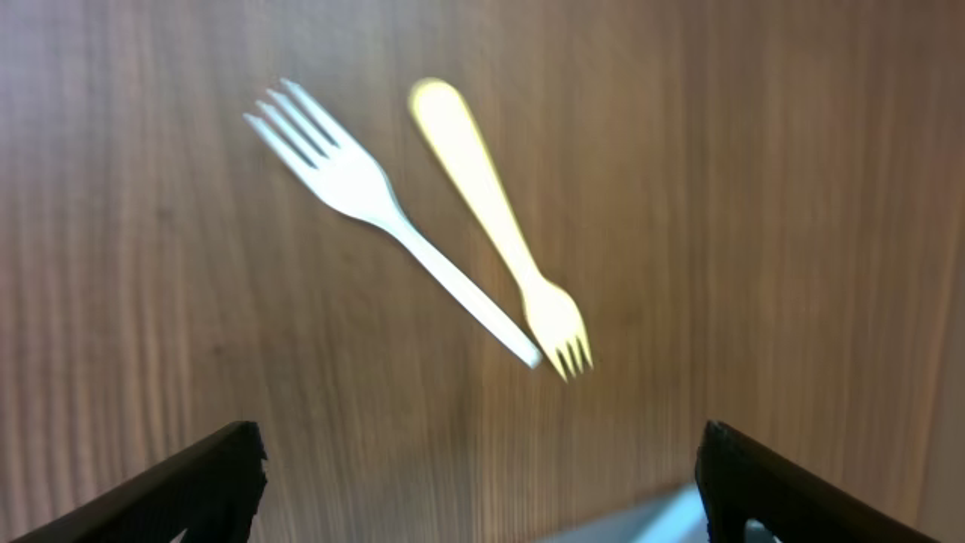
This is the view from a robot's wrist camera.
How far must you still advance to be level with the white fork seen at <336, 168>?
Roughly 13.4 cm
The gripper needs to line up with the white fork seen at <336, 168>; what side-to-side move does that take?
6.1 cm left
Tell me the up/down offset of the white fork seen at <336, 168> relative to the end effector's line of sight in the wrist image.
2.1 cm up
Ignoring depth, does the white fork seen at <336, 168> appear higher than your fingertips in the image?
Yes
